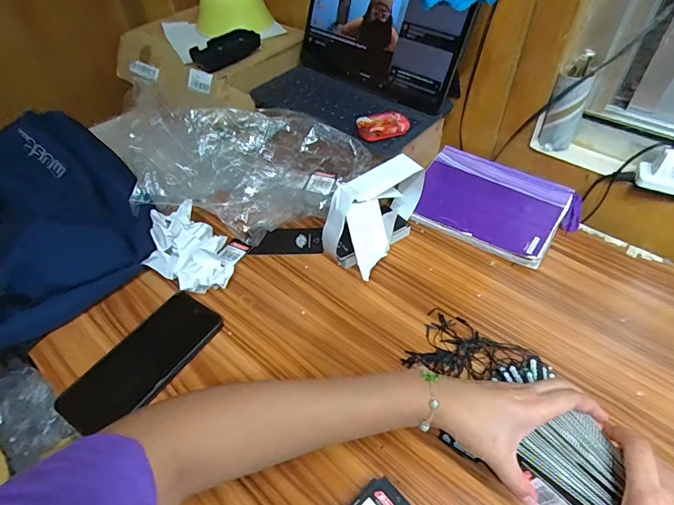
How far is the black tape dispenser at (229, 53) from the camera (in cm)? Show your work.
Edges: (194, 63), (259, 34)
Physical size parallel to the image plane ≈ 11.0 cm
Apparent size = √((259 − 194)² + (63 − 34)²) = 71 px
Focal length ≈ 420 px
Distance = focal length × physical size / apparent size = 420 × 11.0 / 71 = 65.1 cm
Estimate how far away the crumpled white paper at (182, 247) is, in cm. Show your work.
Edges: (189, 200), (189, 292)
Physical size parallel to the image plane ≈ 11.8 cm
Apparent size = 292 − 200 = 92 px
Distance = focal length × physical size / apparent size = 420 × 11.8 / 92 = 53.9 cm
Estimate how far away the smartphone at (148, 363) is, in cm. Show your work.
Edges: (74, 428), (209, 308)
Physical size parallel to the image plane ≈ 19.6 cm
Apparent size = √((209 − 74)² + (428 − 308)²) = 181 px
Distance = focal length × physical size / apparent size = 420 × 19.6 / 181 = 45.5 cm
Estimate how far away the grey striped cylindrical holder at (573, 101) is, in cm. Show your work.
Edges: (587, 48), (550, 151)
Physical size parallel to the image plane ≈ 14.6 cm
Apparent size = √((587 − 550)² + (151 − 48)²) = 109 px
Distance = focal length × physical size / apparent size = 420 × 14.6 / 109 = 56.3 cm
